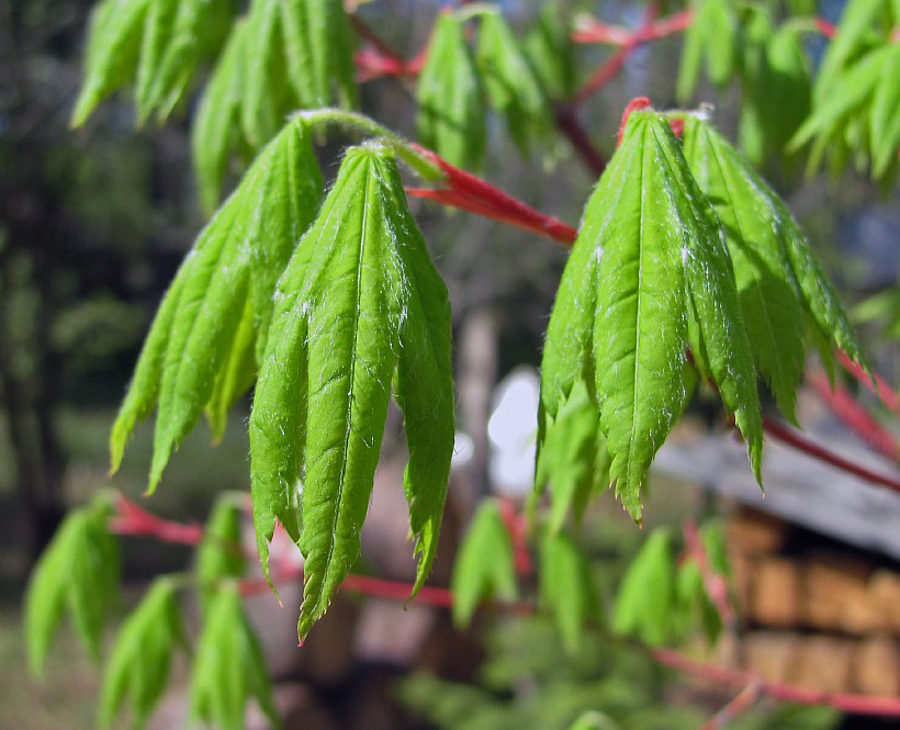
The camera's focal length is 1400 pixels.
Width of the acer pseudosieboldianum leaf at (349, 378) please.
Something like 2.6 centimetres.

In the real world, how long is the out-of-focus leaf at (72, 582)?
3.8 centimetres, roughly.

What's the end-to-end length of the acer pseudosieboldianum leaf at (349, 378)?
I'd guess 6.8 centimetres.

How much distance separates the camera from the acer pseudosieboldianum leaf at (349, 378)?
19.1 centimetres or so.

Checking: how far is the out-of-focus leaf at (72, 582) from my camera right now?
The depth is 28.4 centimetres.

From the out-of-focus leaf at (72, 582), how far is the acer pseudosieboldianum leaf at (349, 378)?
Looks like 12.0 centimetres.

